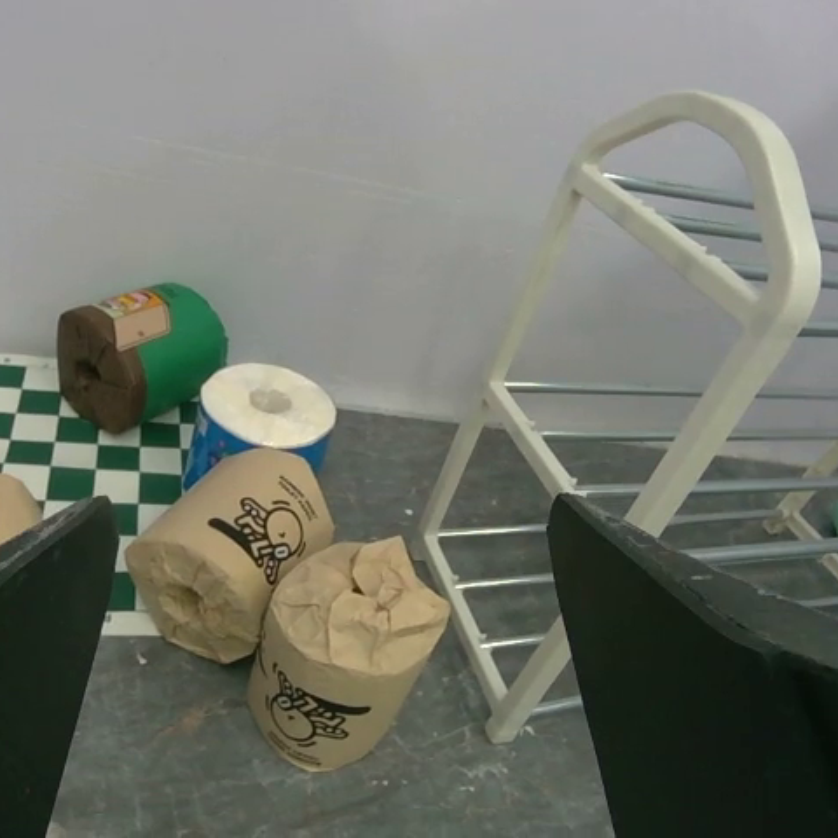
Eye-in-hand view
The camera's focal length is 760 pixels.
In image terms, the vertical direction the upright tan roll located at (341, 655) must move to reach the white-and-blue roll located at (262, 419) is up.
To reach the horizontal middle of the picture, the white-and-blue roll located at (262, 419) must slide right.
